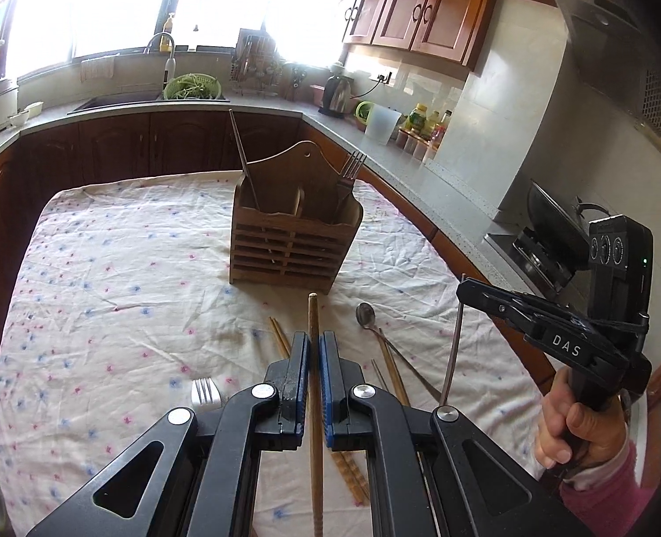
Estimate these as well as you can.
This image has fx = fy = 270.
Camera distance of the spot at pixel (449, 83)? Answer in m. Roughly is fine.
About 1.02 m

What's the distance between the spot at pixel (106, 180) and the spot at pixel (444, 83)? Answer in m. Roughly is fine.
About 1.71 m

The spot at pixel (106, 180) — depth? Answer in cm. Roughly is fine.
About 90 cm

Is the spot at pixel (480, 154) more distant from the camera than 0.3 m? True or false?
True

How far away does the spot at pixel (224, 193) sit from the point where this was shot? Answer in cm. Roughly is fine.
About 49 cm

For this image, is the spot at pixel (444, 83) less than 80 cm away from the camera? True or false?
False

